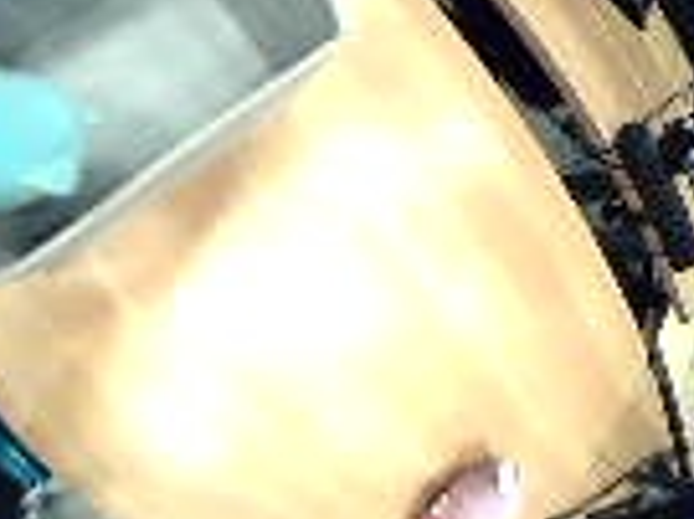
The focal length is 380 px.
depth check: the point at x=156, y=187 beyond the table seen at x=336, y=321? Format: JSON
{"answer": false}
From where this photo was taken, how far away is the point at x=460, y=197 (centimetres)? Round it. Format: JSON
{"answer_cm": 49}
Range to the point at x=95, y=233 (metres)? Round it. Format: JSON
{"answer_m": 0.28}
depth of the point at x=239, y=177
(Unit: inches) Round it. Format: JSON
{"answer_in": 15}
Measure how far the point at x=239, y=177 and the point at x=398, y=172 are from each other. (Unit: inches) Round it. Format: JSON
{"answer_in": 7}
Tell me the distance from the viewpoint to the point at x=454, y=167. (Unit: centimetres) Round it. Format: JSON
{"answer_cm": 49}
